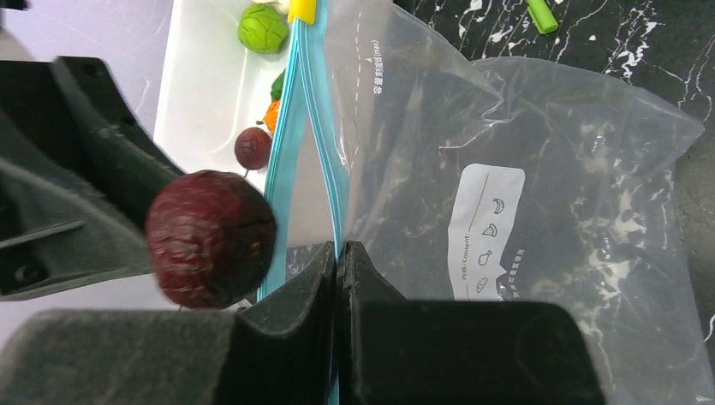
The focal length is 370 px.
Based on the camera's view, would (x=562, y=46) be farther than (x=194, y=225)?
Yes

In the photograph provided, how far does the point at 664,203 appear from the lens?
0.843 ft

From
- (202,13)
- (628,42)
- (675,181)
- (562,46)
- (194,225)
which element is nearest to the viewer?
(194,225)

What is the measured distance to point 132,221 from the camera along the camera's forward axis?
152 millimetres

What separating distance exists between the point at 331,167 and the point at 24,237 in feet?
0.430

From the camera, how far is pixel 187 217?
0.121m

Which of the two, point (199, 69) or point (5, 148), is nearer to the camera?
point (5, 148)

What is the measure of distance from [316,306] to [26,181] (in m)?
0.144

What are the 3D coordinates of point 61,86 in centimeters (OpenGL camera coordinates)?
(-13.1, 5.1, -16.4)

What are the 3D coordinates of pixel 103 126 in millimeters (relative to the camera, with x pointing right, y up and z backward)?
(-109, 33, -159)

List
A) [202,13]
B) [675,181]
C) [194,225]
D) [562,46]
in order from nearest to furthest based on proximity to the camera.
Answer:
[194,225]
[675,181]
[562,46]
[202,13]

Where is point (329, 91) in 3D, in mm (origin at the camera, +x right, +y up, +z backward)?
(-12, 47, -156)

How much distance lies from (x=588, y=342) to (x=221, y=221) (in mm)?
289

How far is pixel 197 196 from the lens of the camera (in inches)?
4.91

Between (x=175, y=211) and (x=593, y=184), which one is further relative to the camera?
(x=593, y=184)

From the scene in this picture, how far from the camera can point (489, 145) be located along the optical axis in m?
0.353

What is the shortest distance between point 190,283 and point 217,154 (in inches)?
19.37

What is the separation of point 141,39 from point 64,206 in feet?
1.743

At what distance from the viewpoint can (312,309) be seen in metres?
0.079

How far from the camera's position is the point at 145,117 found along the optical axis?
602 mm

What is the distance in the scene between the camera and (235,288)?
0.426 ft

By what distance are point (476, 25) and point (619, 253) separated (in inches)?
9.66

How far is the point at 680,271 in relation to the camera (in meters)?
0.247
